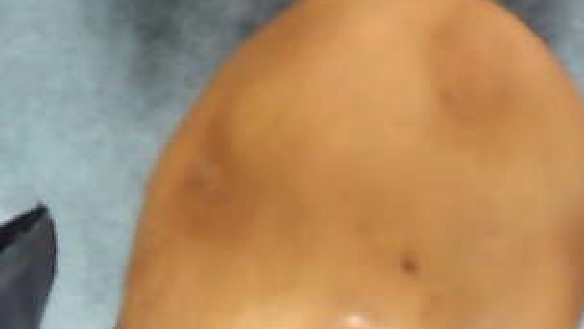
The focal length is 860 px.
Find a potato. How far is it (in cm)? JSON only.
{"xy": [364, 241], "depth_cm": 10.4}
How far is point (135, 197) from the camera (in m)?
0.164
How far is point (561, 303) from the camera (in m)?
0.112
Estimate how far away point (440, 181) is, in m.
0.107
